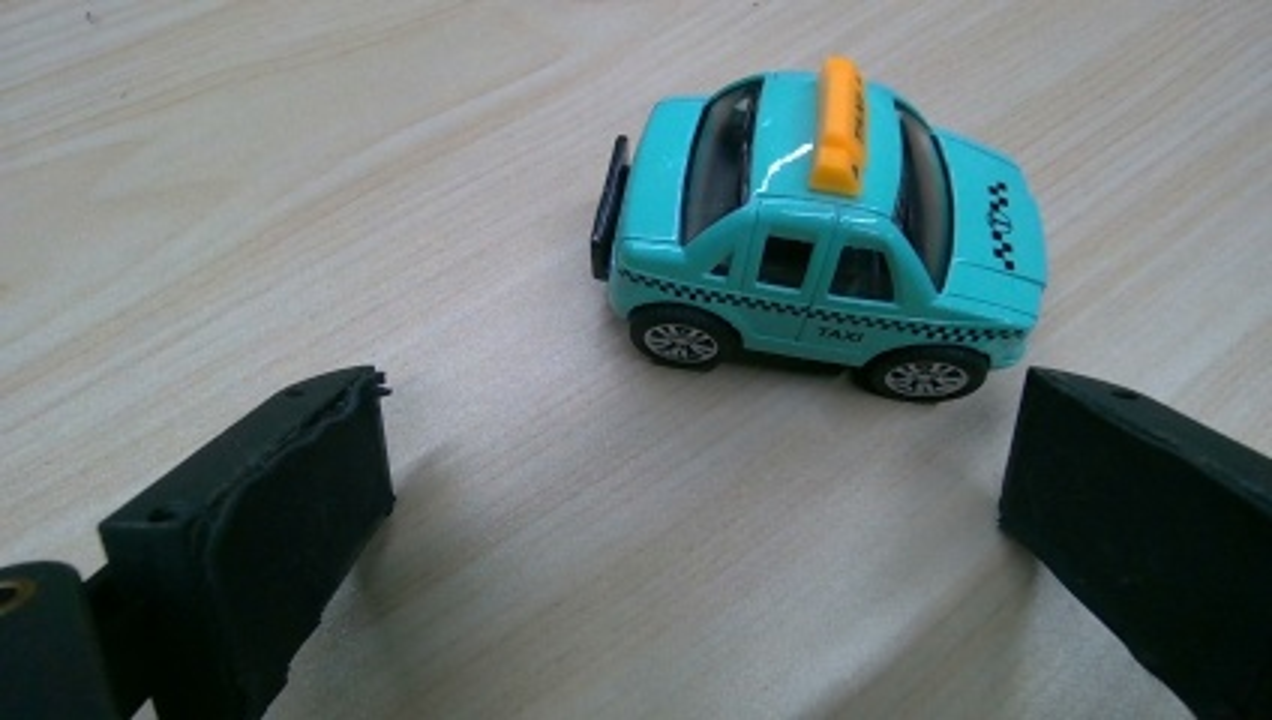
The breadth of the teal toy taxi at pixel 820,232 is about 42 mm.
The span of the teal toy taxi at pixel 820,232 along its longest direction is 66 mm.
